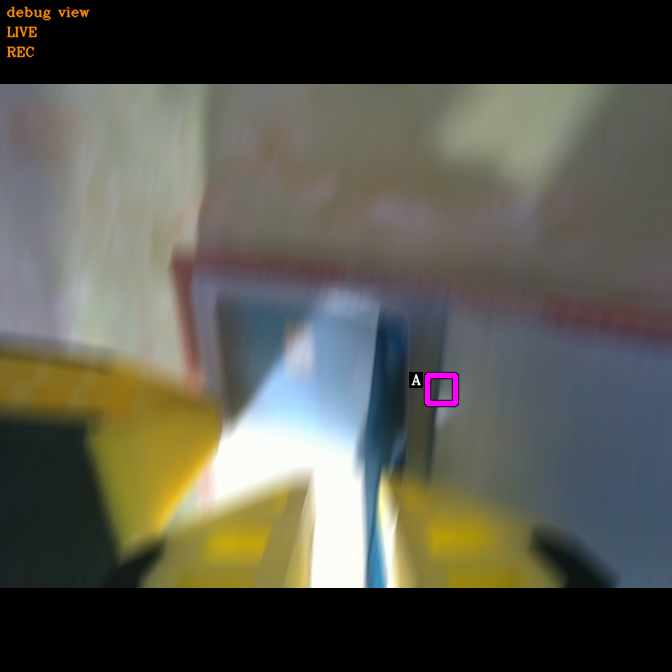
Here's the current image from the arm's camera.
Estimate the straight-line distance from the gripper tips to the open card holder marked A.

Approximately 1.3 in

